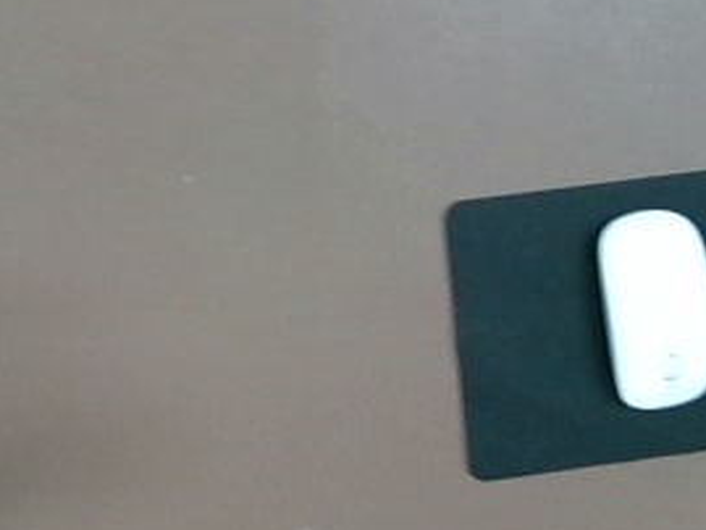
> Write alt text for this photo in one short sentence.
A white computer mouse rests on a dark mouse pad on a plain brownish-grey surface.
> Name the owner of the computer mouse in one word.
Unknown
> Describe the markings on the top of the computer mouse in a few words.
Small, faint grey marks near one end
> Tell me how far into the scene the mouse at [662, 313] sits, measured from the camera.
The estimated depth of the mouse at [662, 313] from the camera is 585 mm.
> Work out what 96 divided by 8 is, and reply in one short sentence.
96 divided by 8 is 12.
